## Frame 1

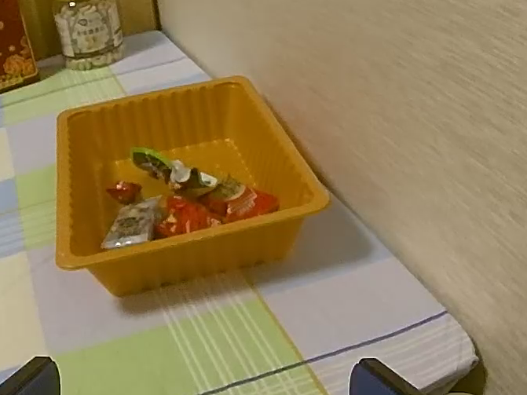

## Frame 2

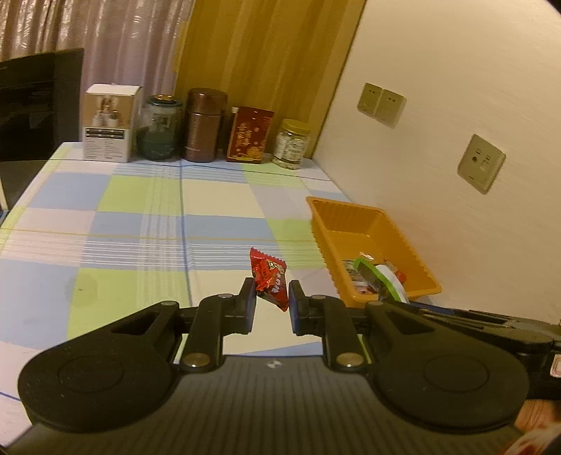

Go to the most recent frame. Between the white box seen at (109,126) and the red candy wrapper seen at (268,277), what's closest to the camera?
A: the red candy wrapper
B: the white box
A
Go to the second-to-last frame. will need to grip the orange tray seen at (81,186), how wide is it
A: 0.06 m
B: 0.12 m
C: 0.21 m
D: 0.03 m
C
